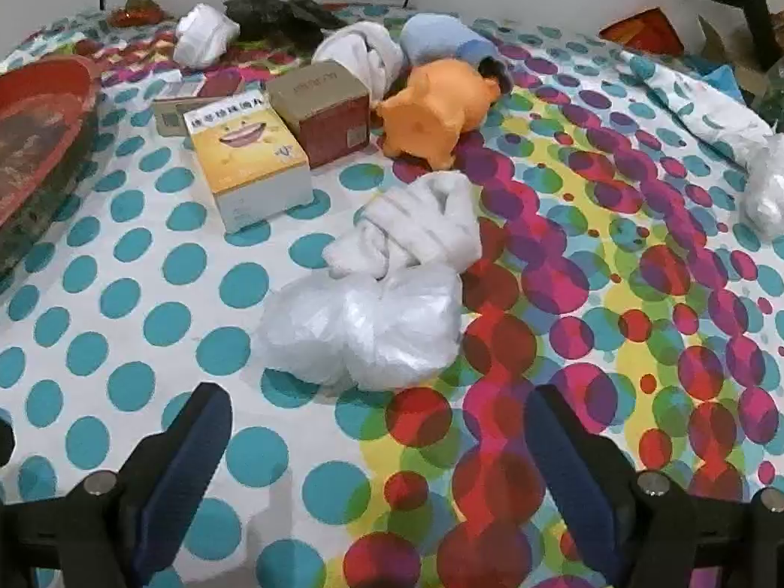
In the real world, how wide is the small brown box at [322, 102]?
(a) 6.8 centimetres (b) 4.7 centimetres
=> b
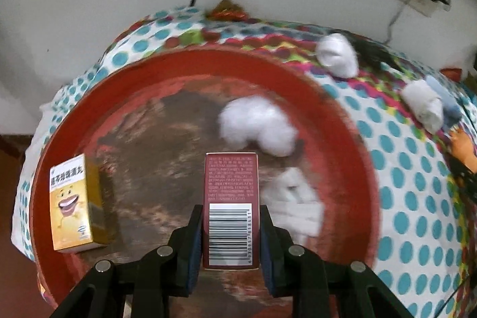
In the real world, how wide is the maroon box at [230, 189]?
=> 2.7 centimetres.
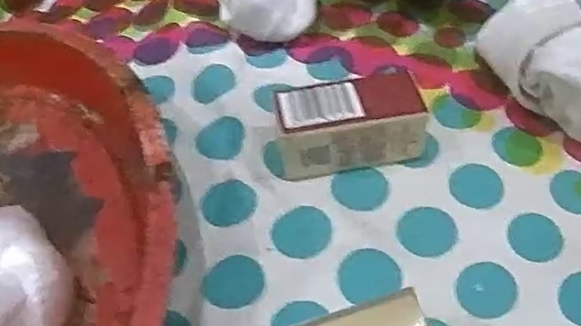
In the real world, how wide is the small box at [362, 119]?
(a) 1.7 centimetres (b) 3.7 centimetres
=> b
